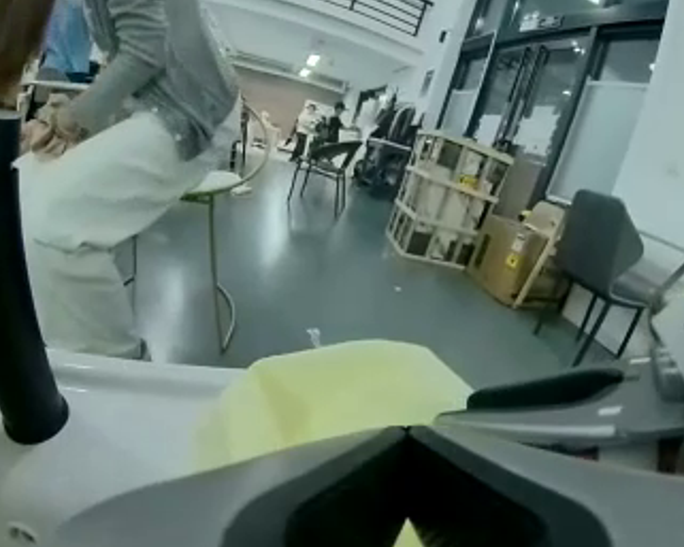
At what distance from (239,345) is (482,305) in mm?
1367

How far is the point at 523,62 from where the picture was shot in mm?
2961

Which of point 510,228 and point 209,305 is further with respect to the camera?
point 510,228

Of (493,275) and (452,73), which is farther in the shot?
(452,73)

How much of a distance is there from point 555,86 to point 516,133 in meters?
0.669

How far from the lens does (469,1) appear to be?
3.835m

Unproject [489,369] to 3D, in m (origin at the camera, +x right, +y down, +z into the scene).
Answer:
(0.592, 0.400, 1.202)

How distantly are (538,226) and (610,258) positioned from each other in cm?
108.6

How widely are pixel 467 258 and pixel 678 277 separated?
1413 mm

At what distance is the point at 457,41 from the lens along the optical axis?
4.124 metres

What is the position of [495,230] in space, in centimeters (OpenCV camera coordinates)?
(102.6, -28.9, 199.7)

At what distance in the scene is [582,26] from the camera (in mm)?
2092

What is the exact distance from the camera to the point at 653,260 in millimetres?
1451

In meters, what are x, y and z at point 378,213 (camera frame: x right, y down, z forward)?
(0.363, -0.613, 3.259)

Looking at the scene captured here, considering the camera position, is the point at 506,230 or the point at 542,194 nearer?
the point at 506,230

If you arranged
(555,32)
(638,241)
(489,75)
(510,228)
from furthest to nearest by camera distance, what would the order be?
(489,75)
(555,32)
(510,228)
(638,241)

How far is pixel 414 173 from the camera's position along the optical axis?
225.7 centimetres

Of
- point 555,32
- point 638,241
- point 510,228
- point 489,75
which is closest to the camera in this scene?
point 638,241

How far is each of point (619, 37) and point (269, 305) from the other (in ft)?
11.847

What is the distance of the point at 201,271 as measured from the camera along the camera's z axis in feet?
4.525

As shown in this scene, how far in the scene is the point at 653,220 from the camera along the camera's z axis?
4.784 ft

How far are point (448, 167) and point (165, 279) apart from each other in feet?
5.731

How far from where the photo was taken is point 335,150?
105.68 inches
